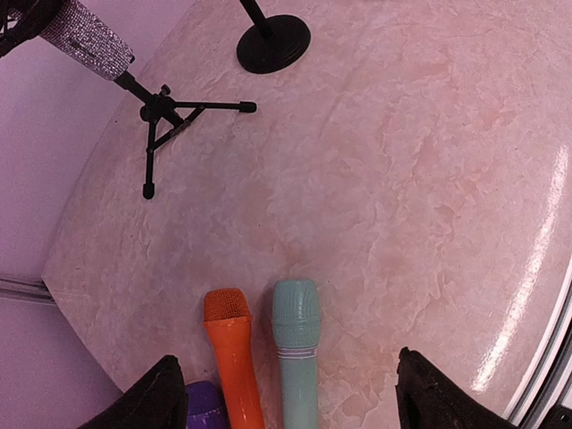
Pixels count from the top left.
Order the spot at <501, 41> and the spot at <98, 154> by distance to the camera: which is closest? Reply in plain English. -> Of the spot at <501, 41> and the spot at <98, 154>, the camera is closer to the spot at <501, 41>.
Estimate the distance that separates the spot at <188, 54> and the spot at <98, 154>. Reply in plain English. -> The estimated distance from the spot at <98, 154> to the spot at <188, 54> is 9.3 inches.
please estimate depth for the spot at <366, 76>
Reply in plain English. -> The depth of the spot at <366, 76> is 13.5 inches.
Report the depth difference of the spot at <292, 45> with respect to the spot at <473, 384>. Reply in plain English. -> How much farther the spot at <292, 45> is than the spot at <473, 384> from the camera: 6.3 inches.
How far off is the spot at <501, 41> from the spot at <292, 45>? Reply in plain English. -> The straight-line distance between the spot at <292, 45> and the spot at <501, 41> is 11.0 inches.
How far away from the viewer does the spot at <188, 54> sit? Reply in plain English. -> The depth of the spot at <188, 54> is 18.8 inches.
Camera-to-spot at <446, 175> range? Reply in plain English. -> The estimated depth of the spot at <446, 175> from the camera is 11.1 inches.
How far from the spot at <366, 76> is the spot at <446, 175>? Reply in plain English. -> The distance separating the spot at <446, 175> and the spot at <366, 76> is roughly 6.0 inches.
